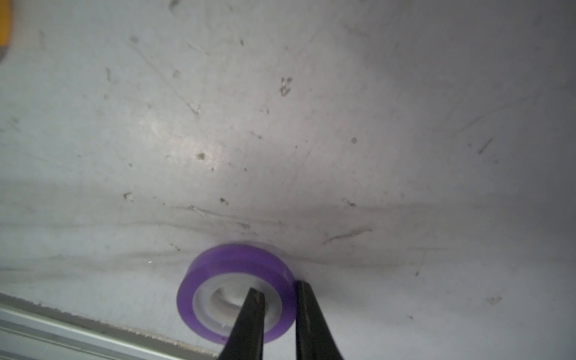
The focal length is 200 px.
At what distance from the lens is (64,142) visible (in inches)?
2.67

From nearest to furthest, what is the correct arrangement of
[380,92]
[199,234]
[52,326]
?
[380,92]
[199,234]
[52,326]

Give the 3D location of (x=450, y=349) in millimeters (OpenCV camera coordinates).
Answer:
(93, 86, 110)

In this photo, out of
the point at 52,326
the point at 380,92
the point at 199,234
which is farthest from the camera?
the point at 52,326

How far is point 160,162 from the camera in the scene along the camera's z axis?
7.0 centimetres

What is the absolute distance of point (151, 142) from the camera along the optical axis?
0.068 m

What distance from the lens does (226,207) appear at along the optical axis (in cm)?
7.7

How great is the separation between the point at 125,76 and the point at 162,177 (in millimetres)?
31

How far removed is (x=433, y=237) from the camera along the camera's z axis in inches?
3.23

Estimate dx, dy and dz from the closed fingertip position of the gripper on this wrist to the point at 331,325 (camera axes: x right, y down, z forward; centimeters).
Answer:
(2.5, 1.8, 0.8)

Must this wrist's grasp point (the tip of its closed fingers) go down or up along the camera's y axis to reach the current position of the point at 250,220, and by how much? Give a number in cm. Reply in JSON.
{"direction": "up", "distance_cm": 3.6}

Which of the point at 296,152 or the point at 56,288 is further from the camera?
the point at 56,288

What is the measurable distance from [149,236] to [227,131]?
5.4cm

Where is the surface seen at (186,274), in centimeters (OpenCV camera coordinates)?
(-4.0, 3.7, 8.5)

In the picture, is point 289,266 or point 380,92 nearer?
point 380,92

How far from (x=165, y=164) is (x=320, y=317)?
0.239 ft

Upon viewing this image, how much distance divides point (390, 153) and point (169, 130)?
0.074m

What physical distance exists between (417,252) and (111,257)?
0.428ft

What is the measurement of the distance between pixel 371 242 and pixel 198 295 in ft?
0.250

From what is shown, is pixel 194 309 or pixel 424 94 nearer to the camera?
pixel 424 94

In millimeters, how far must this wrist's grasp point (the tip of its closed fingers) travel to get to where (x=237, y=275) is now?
28

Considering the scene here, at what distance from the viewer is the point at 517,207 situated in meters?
0.077

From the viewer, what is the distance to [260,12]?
0.054 meters

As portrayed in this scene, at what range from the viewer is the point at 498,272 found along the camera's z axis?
0.089 m

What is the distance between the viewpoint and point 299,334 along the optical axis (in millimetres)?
65

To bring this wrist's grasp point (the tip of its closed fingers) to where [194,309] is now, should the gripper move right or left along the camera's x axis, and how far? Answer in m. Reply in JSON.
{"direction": "left", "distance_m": 0.039}

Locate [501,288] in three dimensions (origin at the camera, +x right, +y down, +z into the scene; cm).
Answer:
(10.1, 4.6, 9.3)
